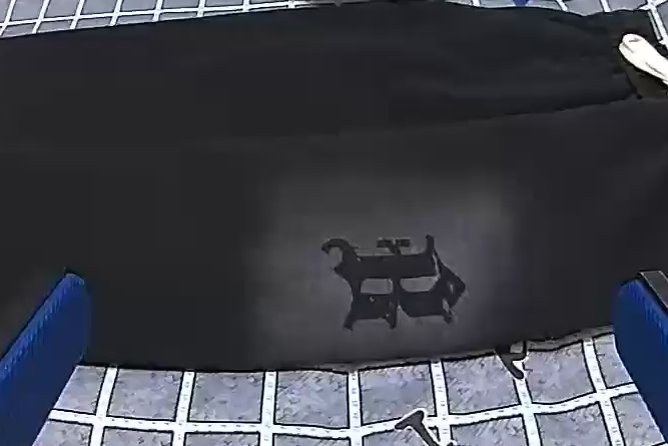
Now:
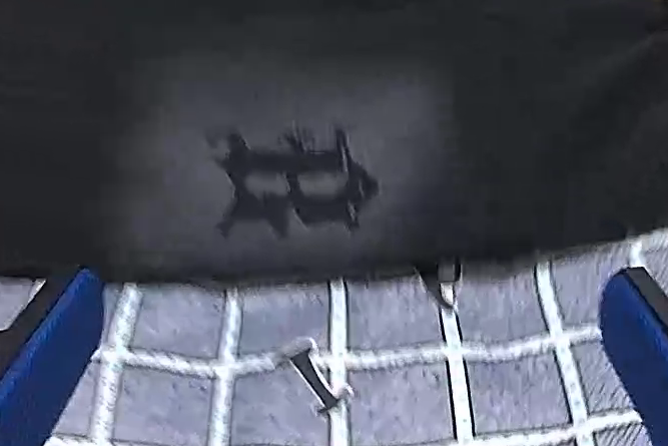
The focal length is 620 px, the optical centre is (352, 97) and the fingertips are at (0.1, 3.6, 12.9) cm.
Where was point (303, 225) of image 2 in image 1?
[410, 319]
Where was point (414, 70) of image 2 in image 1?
[477, 174]
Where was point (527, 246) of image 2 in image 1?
[576, 328]
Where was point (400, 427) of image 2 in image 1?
out of view
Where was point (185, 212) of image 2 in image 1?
[317, 315]
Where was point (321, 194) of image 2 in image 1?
[419, 292]
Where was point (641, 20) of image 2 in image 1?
[665, 123]
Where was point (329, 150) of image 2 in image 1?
[421, 254]
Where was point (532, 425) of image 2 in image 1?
out of view
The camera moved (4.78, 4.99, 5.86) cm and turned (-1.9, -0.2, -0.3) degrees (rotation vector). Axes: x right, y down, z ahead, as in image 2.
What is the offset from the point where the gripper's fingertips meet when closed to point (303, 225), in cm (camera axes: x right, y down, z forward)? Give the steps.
Match in image 1: (410, 319)
Lens distortion: small
Without the rotation = (410, 319) rotated by (1.9, 0.2, 0.3) degrees = (410, 296)
Shift in x = 410 − 303 = 107 px
Pixels from centre = 410 − 352 = 58 px
Depth = (focal length × move right − pixels from centre × move ahead) ÷ shift = (620 × 4.78 − 58 × 5.86) ÷ 107 = (2963.6 − 339.88) ÷ 107 = 2623.72 ÷ 107 = 24.5 cm
Right of the camera = (x − centre x) × depth ÷ focal length = (303 − 352) × 24.5 ÷ 620 = -1.9 cm
Down from the camera = (y − centre y) × depth ÷ focal length = (225 − 97) × 24.5 ÷ 620 = 5.1 cm
Offset = (right, down, depth) − fingertips = (-1.9, 5.1, 24.5) − (0.1, 3.6, 12.9) = (-2.0, 1.5, 11.6) cm
If I closed now, would that point be between the fingertips? no
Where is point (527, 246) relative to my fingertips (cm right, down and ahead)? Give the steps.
Match in image 1: (576, 328)
Lens distortion: too large to triangulate
Estimated depth ≈ 23.4 cm
Right of the camera ≈ 6.9 cm
Down from the camera ≈ 5.9 cm
Offset = (right, down, depth) − fingertips = (6.9, 5.9, 23.4) − (0.1, 3.6, 12.9) = (6.8, 2.3, 10.5) cm
If I closed now, would that point be between the fingertips? no
